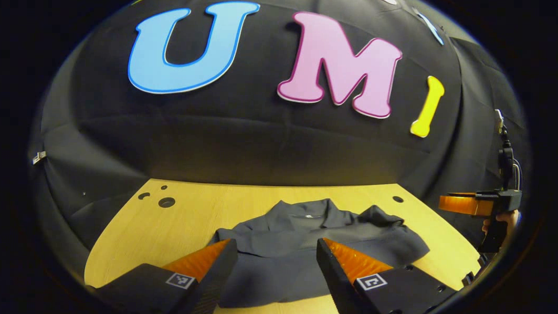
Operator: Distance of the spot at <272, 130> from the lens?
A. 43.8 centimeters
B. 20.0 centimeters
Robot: A.
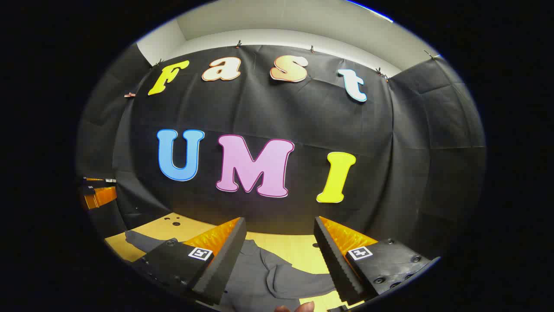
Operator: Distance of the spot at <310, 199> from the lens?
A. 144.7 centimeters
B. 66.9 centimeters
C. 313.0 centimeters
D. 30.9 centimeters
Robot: B.
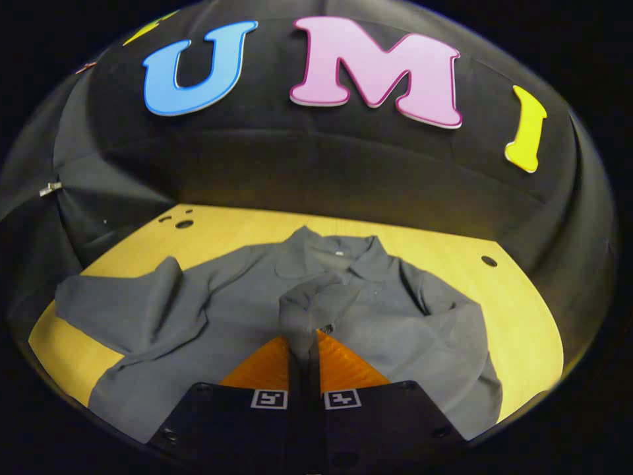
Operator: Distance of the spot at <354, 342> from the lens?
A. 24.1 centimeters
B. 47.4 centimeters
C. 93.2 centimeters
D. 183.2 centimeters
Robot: A.
